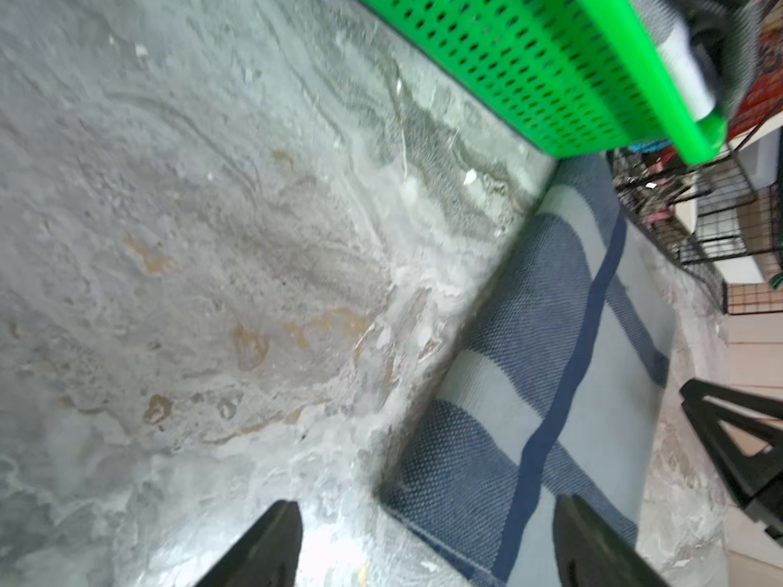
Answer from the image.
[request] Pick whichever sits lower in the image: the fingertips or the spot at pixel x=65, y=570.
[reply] the spot at pixel x=65, y=570
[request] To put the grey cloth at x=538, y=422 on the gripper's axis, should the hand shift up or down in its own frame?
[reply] down
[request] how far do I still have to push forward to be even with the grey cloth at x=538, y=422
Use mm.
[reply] 99
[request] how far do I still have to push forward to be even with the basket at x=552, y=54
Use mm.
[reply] 143
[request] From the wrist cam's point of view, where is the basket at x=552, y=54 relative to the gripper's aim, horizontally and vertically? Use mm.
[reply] 61 to the right and 115 up
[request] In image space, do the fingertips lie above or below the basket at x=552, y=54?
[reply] below
